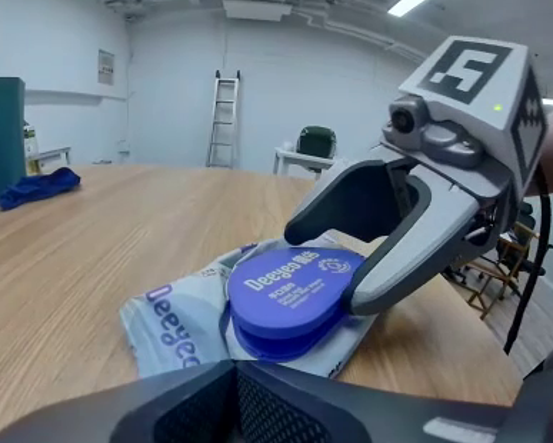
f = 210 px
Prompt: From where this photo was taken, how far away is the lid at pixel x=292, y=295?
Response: 0.127 m

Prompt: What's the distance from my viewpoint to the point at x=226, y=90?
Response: 3.351 m

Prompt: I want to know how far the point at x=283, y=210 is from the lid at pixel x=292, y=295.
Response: 0.246 m

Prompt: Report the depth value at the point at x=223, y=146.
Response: 3.628 m

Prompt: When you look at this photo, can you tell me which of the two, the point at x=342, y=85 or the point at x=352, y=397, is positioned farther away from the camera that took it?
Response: the point at x=342, y=85

